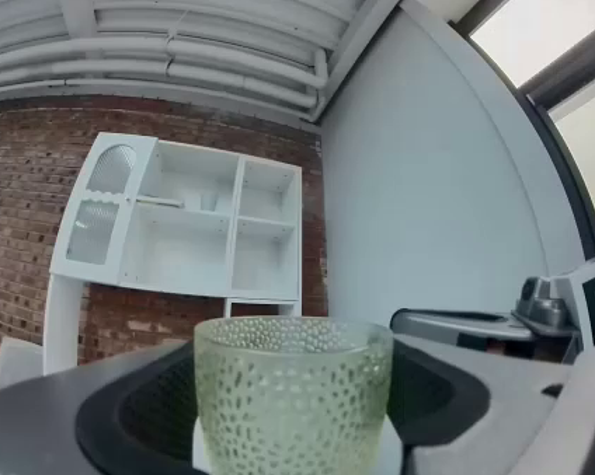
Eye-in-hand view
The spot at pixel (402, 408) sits eight centimetres from the camera.
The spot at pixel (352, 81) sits one hundred thirty centimetres from the camera.
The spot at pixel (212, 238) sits one hundred two centimetres from the camera.
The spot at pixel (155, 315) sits eighty-six centimetres from the camera.
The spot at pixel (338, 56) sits one hundred nineteen centimetres from the camera.
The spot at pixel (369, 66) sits one hundred fourteen centimetres from the camera.
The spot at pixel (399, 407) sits eight centimetres from the camera.
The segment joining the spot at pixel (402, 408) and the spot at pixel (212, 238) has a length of one hundred six centimetres.
